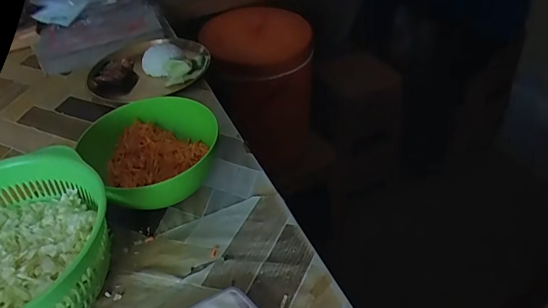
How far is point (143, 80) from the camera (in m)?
0.733
